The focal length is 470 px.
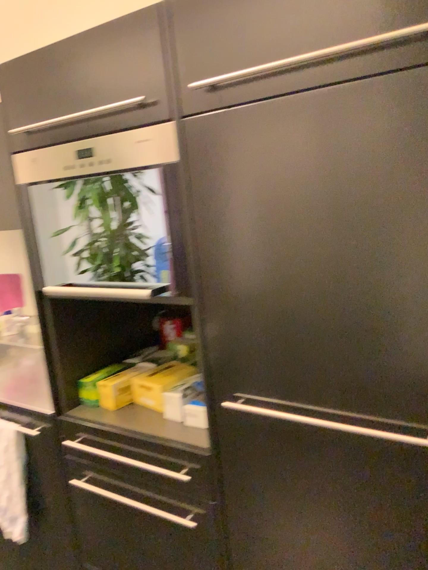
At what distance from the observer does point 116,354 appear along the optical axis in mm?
1577

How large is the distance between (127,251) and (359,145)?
600mm

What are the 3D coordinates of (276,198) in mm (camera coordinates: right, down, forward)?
(120, -153, 897)

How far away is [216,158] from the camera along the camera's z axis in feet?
3.11

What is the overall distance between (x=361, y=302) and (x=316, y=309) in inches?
3.5

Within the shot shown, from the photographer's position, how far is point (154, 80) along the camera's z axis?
0.99 metres

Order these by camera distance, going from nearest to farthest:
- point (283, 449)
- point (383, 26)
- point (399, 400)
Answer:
1. point (383, 26)
2. point (399, 400)
3. point (283, 449)

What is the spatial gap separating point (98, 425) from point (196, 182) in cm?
80

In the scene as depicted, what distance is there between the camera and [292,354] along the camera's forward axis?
3.11 feet

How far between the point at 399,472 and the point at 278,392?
27cm

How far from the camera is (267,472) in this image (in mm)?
1057

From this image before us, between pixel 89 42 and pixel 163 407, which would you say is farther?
pixel 163 407

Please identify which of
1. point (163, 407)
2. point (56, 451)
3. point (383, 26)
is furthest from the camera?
point (56, 451)

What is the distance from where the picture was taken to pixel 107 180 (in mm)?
1168

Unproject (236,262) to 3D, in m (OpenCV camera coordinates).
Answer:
(0.05, -0.03, 0.97)

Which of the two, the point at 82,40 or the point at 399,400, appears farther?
the point at 82,40

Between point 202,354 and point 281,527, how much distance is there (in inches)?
17.1

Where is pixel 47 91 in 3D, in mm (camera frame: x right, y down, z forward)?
(-417, -470, 1186)

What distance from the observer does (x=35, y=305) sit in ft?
7.38

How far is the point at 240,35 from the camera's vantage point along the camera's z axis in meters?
0.87

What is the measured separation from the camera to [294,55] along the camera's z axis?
823 millimetres

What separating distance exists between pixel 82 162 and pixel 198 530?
0.99 meters

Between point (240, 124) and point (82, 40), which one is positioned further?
point (82, 40)
